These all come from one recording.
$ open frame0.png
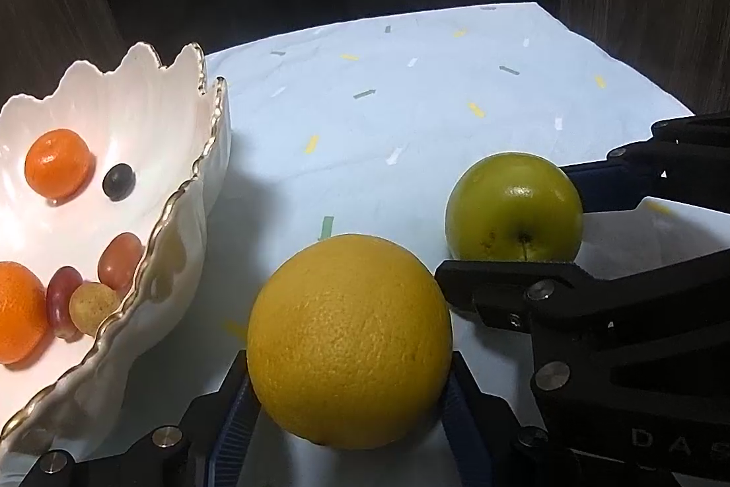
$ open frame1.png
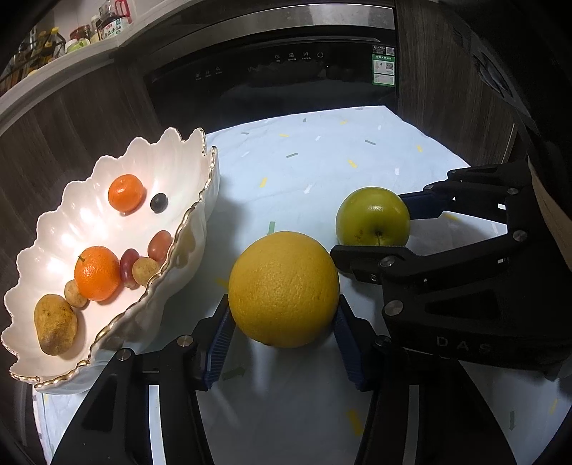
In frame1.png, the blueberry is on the left.
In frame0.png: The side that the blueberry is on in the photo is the left.
